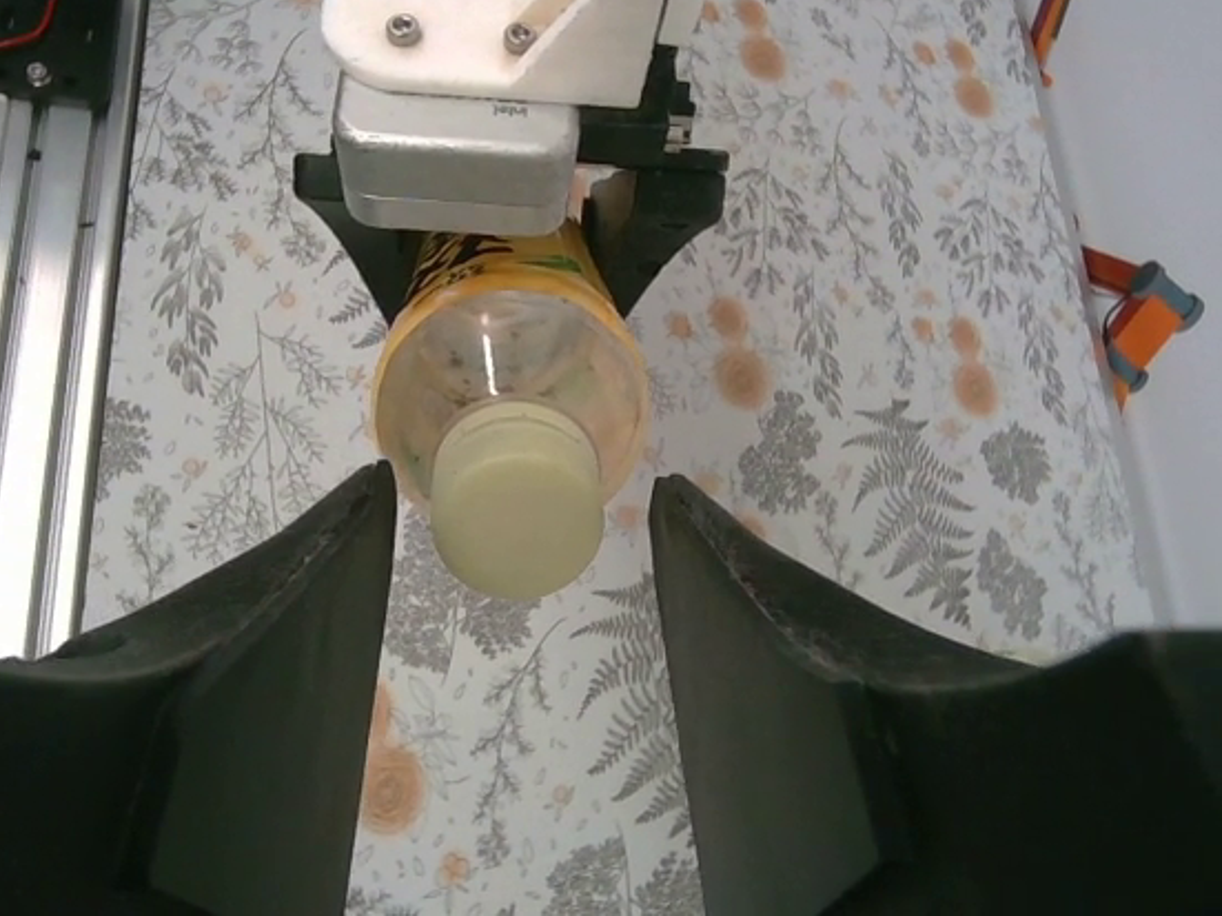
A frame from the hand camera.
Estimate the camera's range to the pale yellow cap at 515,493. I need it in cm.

14.4 cm from the camera.

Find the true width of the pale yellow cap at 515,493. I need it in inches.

Maybe 1.1 in.

